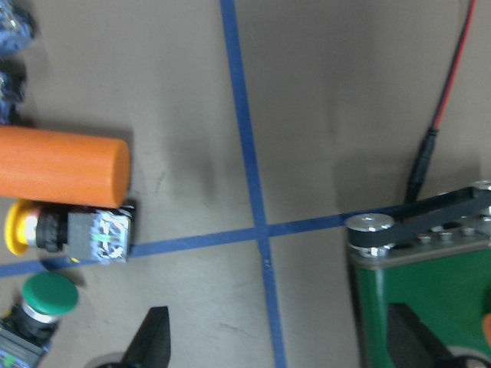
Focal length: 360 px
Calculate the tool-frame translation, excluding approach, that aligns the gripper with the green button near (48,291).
left: 15.4 centimeters and down: 2.8 centimeters
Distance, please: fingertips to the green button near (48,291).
17.9 centimeters
